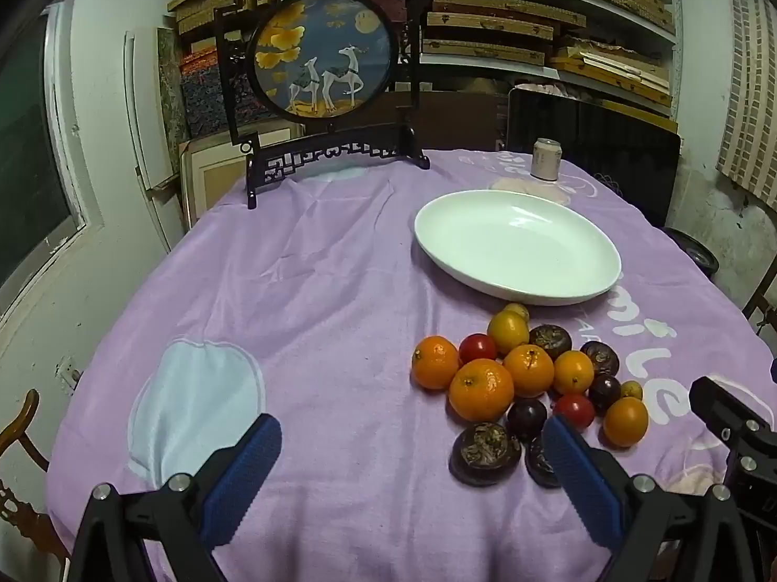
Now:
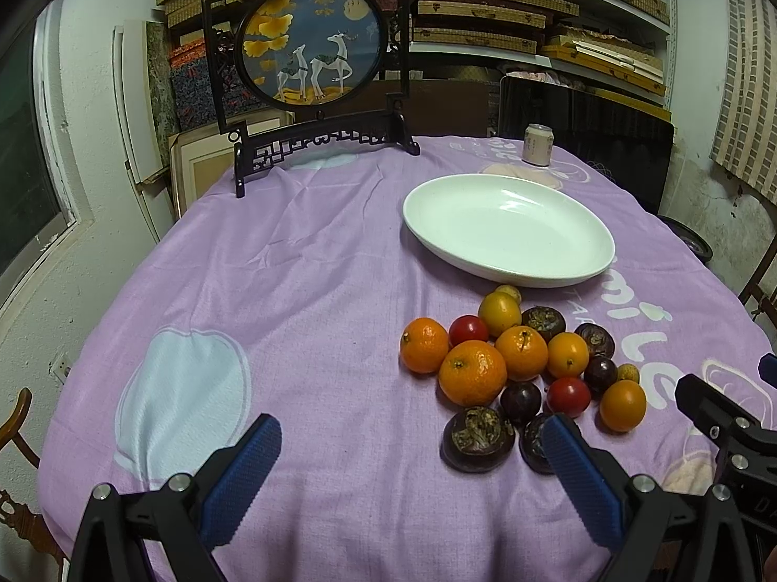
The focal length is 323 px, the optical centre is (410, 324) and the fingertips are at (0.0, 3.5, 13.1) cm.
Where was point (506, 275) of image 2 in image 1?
[514, 293]
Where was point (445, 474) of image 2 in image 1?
[453, 486]
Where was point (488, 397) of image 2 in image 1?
[496, 413]
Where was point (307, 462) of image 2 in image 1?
[318, 473]
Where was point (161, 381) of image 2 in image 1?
[175, 390]
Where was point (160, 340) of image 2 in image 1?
[174, 350]
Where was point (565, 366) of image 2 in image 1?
[570, 384]
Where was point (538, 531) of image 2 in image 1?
[541, 541]
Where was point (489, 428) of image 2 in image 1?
[497, 444]
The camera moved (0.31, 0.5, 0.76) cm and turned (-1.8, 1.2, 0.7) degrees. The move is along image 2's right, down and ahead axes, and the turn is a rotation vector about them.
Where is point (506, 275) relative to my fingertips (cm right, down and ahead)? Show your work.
Match in image 1: (514, 293)
Lens distortion: small
With the camera's turn undone = (514, 293) rotated by (1.8, -1.2, -0.7) degrees = (506, 282)
Disparity in y = 282 - 275 = 7 px, too small to triangulate
Estimated depth: about 26.7 cm
Right of the camera: about 8.3 cm
Down from the camera: about -4.2 cm
From the fingertips = (right, down, depth) - fingertips = (8.3, -4.2, 26.7) - (0.0, 3.5, 13.1) = (8.3, -7.7, 13.6) cm
Is that point where the fingertips would close? no
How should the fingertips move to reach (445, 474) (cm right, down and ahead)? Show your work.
Match in image 1: (453, 486)
Lens distortion: too large to triangulate
Estimated depth: about 17.7 cm
Right of the camera: about 2.1 cm
Down from the camera: about 9.0 cm
From the fingertips = (right, down, depth) - fingertips = (2.1, 9.0, 17.7) - (0.0, 3.5, 13.1) = (2.1, 5.5, 4.6) cm
Is that point where the fingertips would close? no
